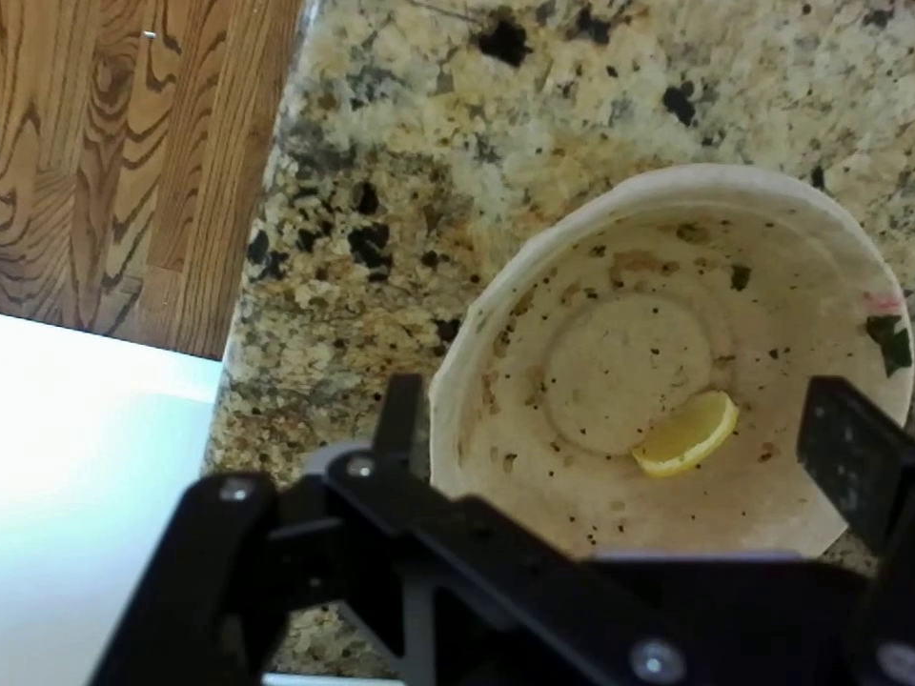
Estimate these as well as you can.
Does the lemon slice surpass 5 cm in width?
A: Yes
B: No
B
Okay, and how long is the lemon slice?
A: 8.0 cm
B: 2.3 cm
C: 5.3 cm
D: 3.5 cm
C
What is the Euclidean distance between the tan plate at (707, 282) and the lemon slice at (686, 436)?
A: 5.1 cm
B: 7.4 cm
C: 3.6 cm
B
